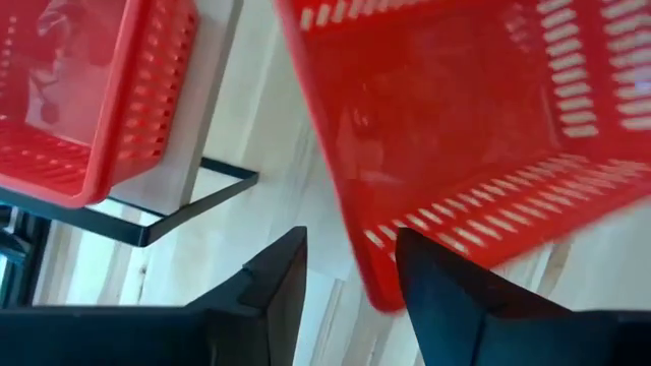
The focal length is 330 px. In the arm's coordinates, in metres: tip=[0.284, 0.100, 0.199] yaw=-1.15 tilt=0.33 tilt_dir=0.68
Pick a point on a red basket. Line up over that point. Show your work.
Red basket: pixel (96, 54)
Where the gripper would land: (359, 199)
Gap right in the picture ≈ -0.146 m
Gap up in the picture ≈ 0.092 m
Picture right, in the arm's axes = (cos(yaw), sin(yaw)) = (cos(-1.15), sin(-1.15)) = (0.408, -0.913)
Picture up, in the arm's axes = (-sin(yaw), cos(yaw)) = (0.913, 0.408)
Move = gap right × picture right + gap up × picture up = -0.146 × (0.408, -0.913) + 0.092 × (0.913, 0.408) = (0.024, 0.171) m
Target = tip + move = (0.284, 0.100) + (0.024, 0.171) = (0.308, 0.271) m
Length of the move = √(0.024² + 0.171²) = 0.173 m
Lined up to begin with (within 0.02 m)? 0.173 ≥ 0.02, so no
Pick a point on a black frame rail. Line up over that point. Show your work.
Black frame rail: pixel (92, 220)
Where the gripper would land: (359, 199)
Gap right in the picture ≈ -0.127 m
Gap up in the picture ≈ 0.002 m
Picture right, in the arm's axes = (cos(yaw), sin(yaw)) = (cos(-1.15), sin(-1.15)) = (0.408, -0.913)
Picture up, in the arm's axes = (-sin(yaw), cos(yaw)) = (0.913, 0.408)
Move = gap right × picture right + gap up × picture up = -0.127 × (0.408, -0.913) + 0.002 × (0.913, 0.408) = (-0.050, 0.117) m
Target = tip + move = (0.284, 0.100) + (-0.050, 0.117) = (0.234, 0.217) m
Length of the move = √((-0.050)² + 0.117²) = 0.127 m
Lined up to begin with (within 0.02 m)? 0.127 ≥ 0.02, so no
